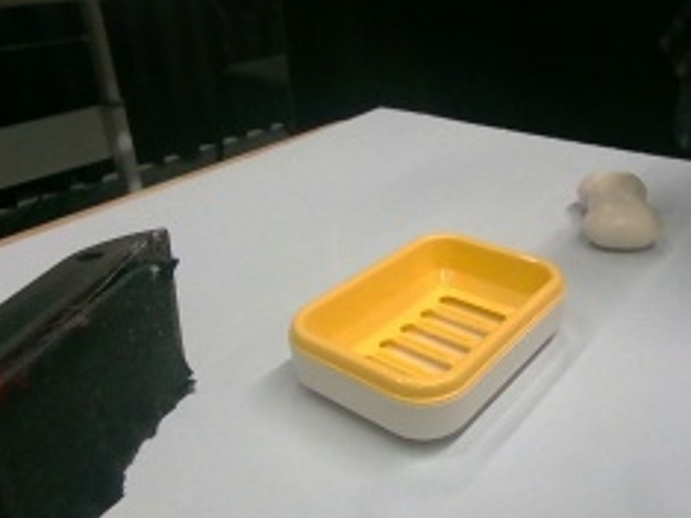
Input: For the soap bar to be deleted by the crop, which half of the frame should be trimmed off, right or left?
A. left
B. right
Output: B
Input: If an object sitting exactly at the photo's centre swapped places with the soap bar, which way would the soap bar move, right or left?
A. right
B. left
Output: B
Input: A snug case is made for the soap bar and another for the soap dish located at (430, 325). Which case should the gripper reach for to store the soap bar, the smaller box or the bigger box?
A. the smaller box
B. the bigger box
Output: A
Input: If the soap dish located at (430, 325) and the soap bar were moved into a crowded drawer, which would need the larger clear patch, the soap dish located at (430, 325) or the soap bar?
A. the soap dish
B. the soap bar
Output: A
